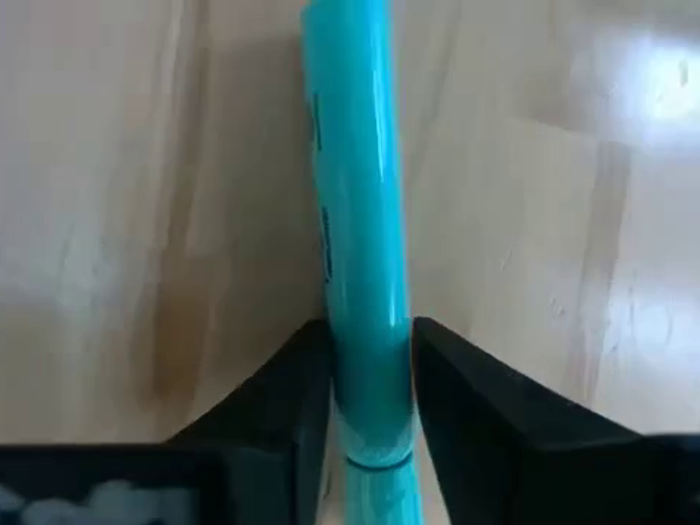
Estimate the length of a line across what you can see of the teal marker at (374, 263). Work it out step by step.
True size ≈ 1.6 cm
Opposite edges: (323, 267), (405, 261)
Apparent size = √((405 − 323)² + (267 − 261)²) = 82 px
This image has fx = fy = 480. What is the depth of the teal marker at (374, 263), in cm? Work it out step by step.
Depth = focal length × true size / apparent size = 480 × 1.6 / 82 = 9.4 cm
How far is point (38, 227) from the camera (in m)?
0.09
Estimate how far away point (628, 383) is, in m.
0.13
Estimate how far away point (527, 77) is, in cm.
11.6
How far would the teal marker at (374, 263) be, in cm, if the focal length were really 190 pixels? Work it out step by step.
Depth = focal length × true size / apparent size = 190 × 1.6 / 82 = 3.7 cm
